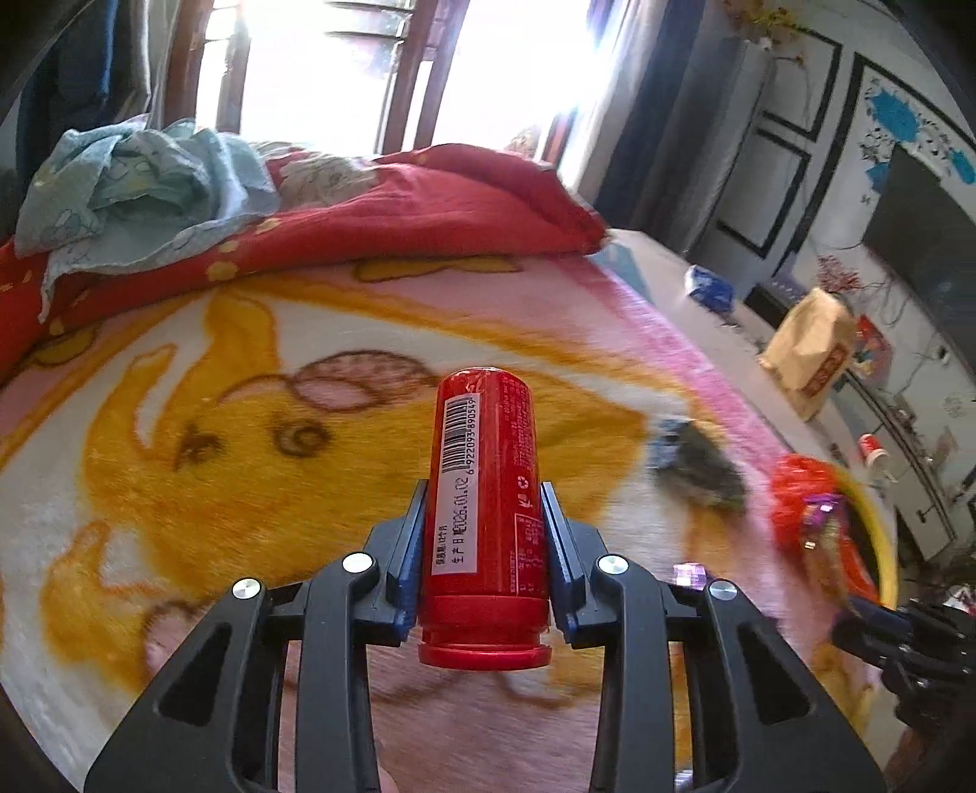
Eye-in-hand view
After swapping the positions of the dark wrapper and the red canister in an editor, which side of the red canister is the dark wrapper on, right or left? left
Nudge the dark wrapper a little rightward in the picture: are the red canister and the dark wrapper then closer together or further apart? further apart
